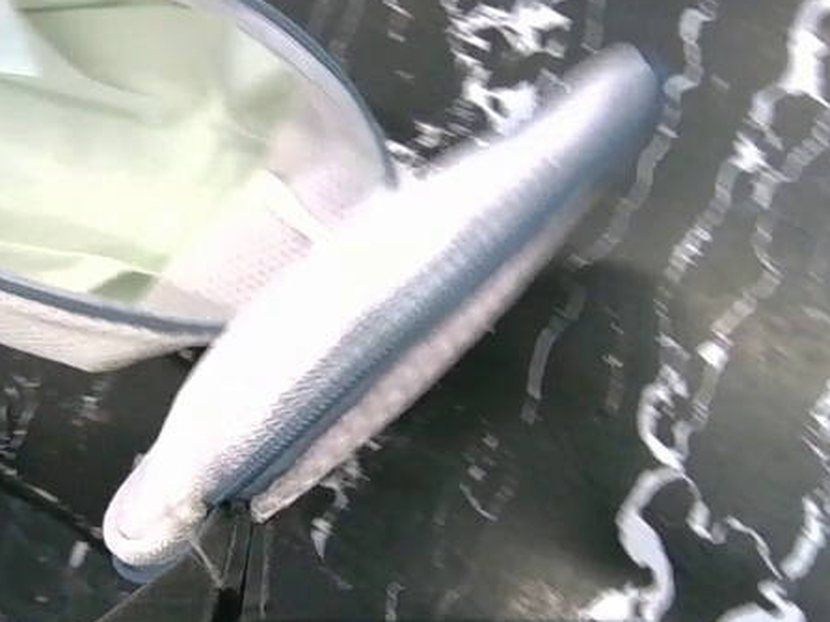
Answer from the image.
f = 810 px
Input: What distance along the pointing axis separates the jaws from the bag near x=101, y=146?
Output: 17.7 cm
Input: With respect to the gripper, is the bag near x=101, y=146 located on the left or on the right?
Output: left
